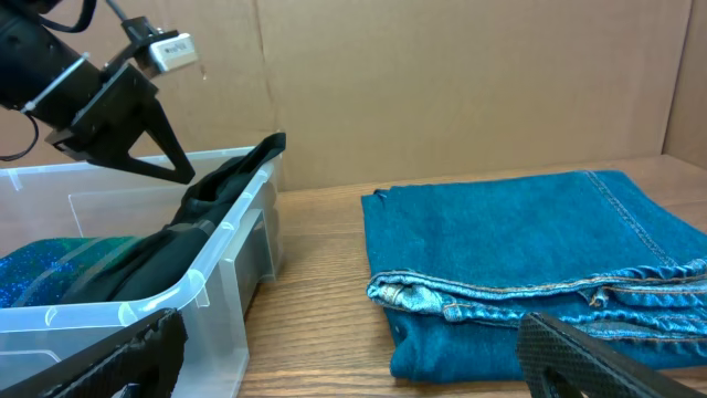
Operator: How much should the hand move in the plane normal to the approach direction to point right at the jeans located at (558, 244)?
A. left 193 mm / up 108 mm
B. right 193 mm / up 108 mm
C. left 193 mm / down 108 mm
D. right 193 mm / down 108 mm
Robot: D
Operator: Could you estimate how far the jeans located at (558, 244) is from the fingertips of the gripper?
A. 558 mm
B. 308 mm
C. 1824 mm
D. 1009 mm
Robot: B
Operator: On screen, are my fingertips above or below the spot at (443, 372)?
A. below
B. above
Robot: B
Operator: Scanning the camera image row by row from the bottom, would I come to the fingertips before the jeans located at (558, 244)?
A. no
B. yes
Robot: B
